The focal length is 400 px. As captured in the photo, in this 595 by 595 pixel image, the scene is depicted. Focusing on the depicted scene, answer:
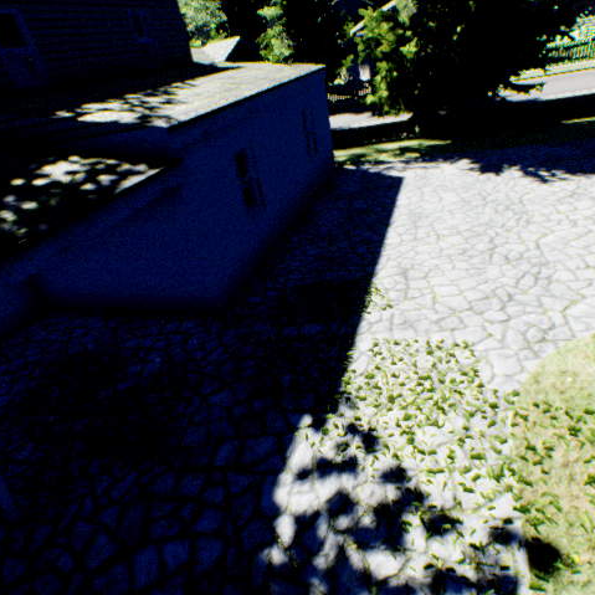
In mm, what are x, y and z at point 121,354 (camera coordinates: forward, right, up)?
(7291, -3300, -1070)

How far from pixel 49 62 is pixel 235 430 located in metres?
10.3

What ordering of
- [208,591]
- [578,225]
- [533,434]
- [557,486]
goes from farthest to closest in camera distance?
1. [578,225]
2. [533,434]
3. [557,486]
4. [208,591]

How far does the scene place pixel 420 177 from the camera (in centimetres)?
1293

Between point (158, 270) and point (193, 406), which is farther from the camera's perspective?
point (158, 270)

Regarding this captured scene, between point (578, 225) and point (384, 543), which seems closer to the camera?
point (384, 543)

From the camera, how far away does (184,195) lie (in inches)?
268

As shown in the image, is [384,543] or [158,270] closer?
[384,543]

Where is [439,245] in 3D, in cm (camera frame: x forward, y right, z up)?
(874, 305, 112)

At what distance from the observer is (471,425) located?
4.73 meters

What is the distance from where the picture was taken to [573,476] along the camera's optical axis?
403 centimetres

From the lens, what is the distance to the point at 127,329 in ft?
26.3

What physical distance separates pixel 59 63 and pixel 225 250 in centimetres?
698

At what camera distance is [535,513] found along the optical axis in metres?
3.79

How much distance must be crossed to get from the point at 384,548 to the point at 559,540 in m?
1.54

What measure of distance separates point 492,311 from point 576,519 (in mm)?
3392

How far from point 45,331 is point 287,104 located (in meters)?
8.46

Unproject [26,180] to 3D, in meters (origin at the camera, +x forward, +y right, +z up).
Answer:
(5.55, -3.84, 1.65)

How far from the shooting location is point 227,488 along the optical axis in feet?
14.9

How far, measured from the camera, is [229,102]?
314 inches

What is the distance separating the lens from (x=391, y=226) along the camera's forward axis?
32.9ft

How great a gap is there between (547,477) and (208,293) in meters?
6.04

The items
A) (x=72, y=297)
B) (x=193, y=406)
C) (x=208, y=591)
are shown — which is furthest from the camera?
(x=72, y=297)
